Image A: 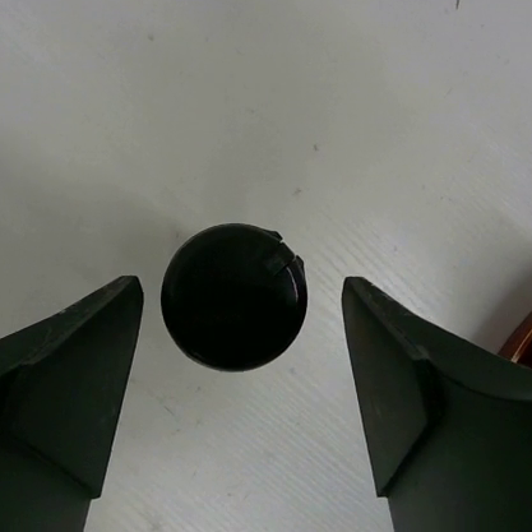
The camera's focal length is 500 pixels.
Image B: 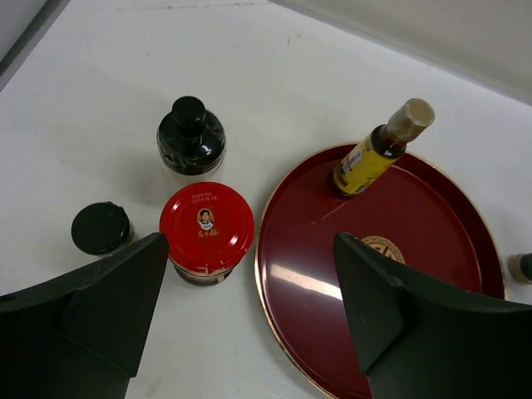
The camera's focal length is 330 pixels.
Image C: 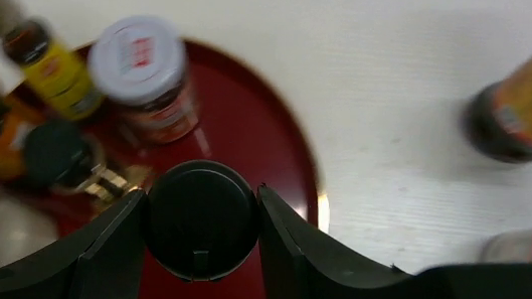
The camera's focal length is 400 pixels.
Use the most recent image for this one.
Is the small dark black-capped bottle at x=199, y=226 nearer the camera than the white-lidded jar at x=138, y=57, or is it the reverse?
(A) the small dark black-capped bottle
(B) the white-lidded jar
(A)
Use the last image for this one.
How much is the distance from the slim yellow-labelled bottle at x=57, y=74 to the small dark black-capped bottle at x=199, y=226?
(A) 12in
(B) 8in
(B)
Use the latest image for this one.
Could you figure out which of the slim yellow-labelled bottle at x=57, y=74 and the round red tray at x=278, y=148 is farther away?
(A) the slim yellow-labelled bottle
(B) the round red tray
(B)
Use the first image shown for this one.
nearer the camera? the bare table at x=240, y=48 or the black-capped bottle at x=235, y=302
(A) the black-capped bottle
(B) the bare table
(A)
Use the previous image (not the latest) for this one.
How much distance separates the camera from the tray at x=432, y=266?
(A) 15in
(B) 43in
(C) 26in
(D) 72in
(A)
